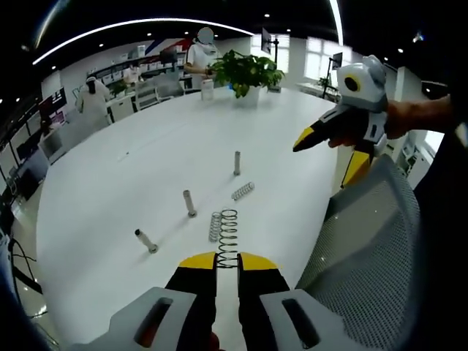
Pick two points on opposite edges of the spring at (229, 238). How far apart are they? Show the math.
Real span ≈ 2.9 cm
Edges: (218, 238), (236, 239)
Apparent span = √((236 − 218)² + (239 − 238)²) = 18 px
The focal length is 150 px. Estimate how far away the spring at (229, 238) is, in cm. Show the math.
Depth = focal length × real span ÷ apparent span = 150 × 2.9 ÷ 18 = 24.2 cm
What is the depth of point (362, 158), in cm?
12.5
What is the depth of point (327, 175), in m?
0.35
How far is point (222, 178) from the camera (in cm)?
34.7
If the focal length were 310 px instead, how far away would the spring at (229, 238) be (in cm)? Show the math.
Depth = focal length × real span ÷ apparent span = 310 × 2.9 ÷ 18 = 49.9 cm
